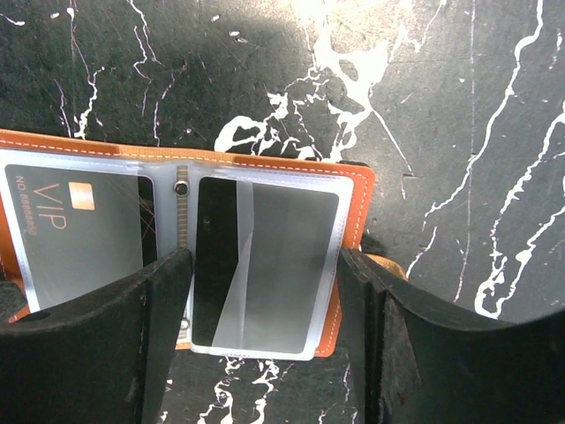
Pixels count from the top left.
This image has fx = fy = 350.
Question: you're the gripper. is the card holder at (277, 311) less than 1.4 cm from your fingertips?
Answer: no

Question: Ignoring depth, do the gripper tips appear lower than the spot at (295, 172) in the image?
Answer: yes

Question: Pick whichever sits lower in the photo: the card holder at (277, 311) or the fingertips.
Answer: the card holder at (277, 311)

